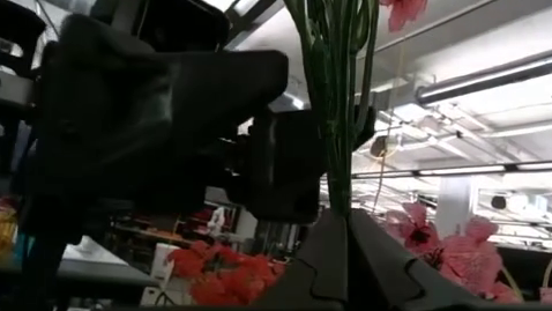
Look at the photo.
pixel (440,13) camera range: 2.84 meters
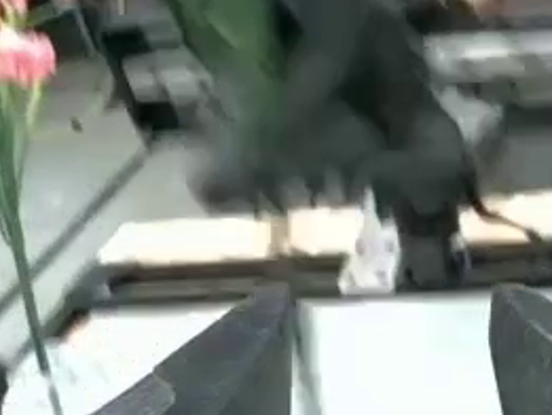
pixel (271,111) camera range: 0.19 meters
